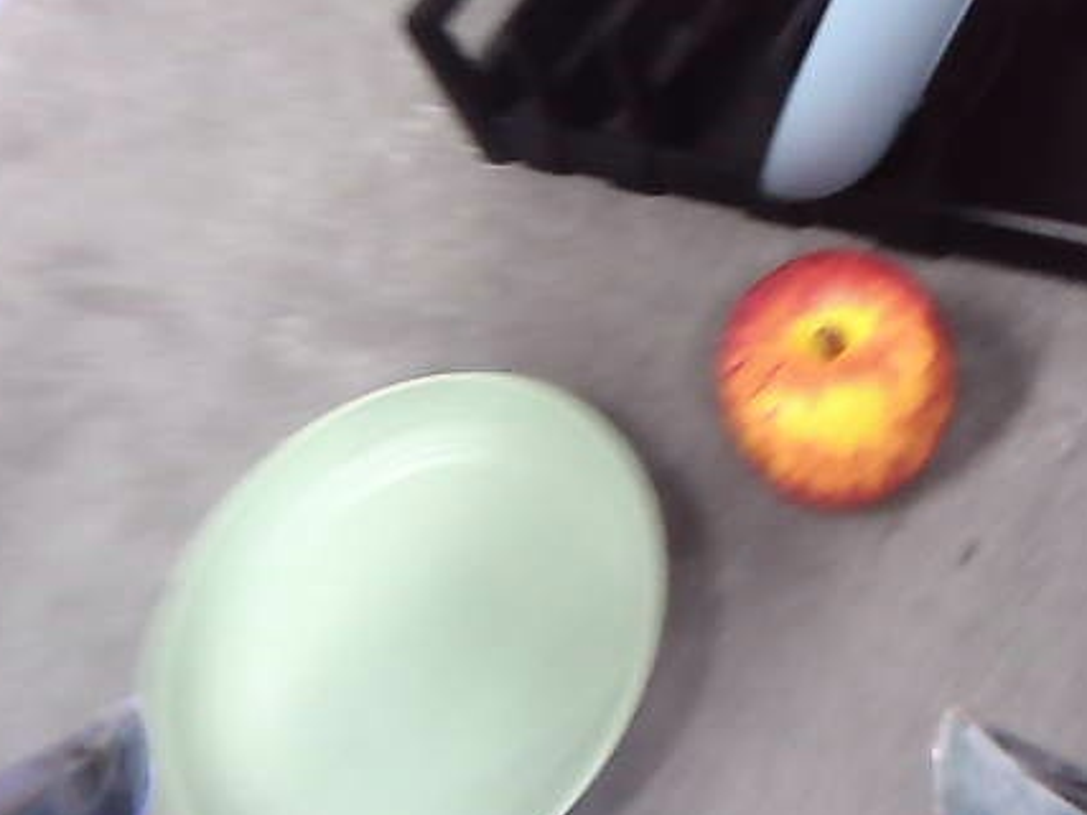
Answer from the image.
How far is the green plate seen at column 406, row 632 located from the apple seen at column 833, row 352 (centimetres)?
18.5 centimetres
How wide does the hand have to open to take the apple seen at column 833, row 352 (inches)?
2.7 inches
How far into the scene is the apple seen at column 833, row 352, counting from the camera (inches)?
13.2 inches
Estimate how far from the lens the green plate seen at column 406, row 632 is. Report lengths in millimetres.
422 millimetres
